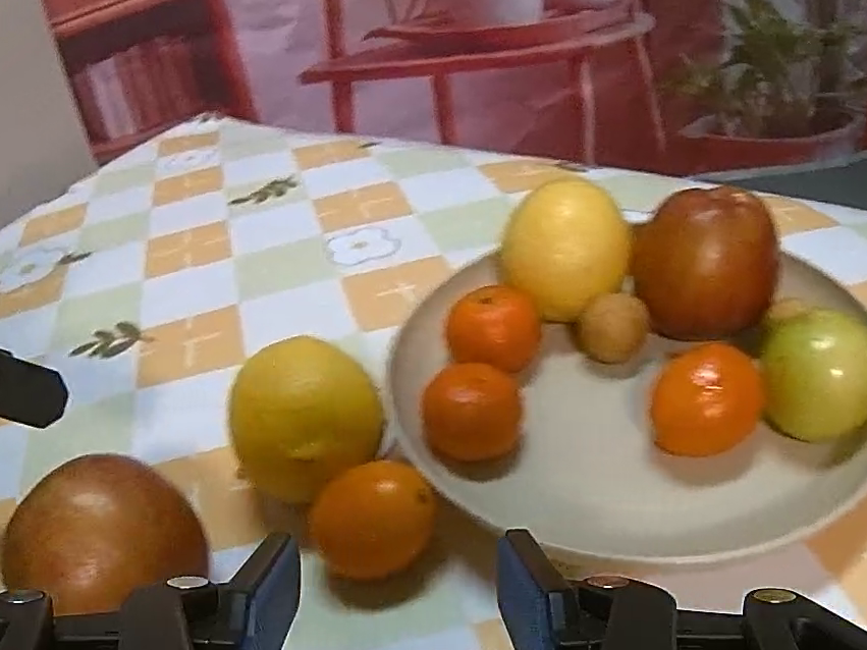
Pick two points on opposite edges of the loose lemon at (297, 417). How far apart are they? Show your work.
True span ~ 5.3 cm
Opposite edges: (237, 461), (364, 370)
Span in the image = sqrt((364 - 237)**2 + (461 - 370)**2) = 156 px
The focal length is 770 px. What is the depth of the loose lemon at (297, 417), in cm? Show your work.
Distance = focal length * true span / span in the image = 770 * 5.3 / 156 = 26.2 cm
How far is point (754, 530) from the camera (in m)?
0.219
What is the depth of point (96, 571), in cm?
20.3
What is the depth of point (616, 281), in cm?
30.4
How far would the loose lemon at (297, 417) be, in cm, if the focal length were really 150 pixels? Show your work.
Distance = focal length * true span / span in the image = 150 * 5.3 / 156 = 5.1 cm
